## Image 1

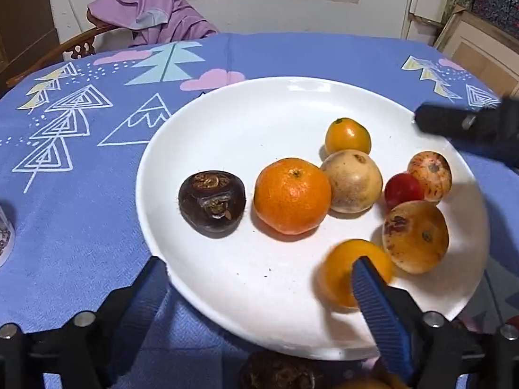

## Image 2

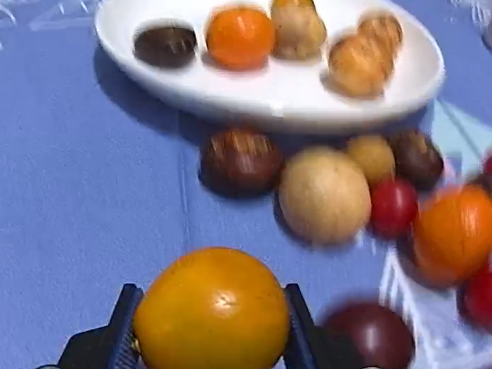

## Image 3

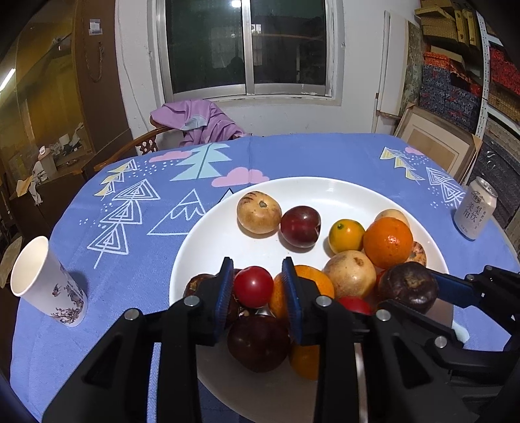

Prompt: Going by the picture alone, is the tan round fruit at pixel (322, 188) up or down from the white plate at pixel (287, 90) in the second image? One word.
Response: down

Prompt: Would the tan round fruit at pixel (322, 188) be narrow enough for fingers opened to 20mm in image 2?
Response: no

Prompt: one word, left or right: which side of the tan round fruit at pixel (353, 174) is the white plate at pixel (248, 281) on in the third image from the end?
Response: left

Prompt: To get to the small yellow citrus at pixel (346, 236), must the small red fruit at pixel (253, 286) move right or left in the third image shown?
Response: right

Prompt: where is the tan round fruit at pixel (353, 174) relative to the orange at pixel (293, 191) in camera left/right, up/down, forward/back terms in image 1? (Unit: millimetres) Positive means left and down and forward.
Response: [-41, -10, 16]

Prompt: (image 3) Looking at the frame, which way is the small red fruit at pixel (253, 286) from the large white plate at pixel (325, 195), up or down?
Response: down

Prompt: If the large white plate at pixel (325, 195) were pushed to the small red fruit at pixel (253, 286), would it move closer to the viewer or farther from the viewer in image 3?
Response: closer

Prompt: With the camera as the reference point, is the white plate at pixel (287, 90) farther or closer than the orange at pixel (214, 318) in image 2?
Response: farther

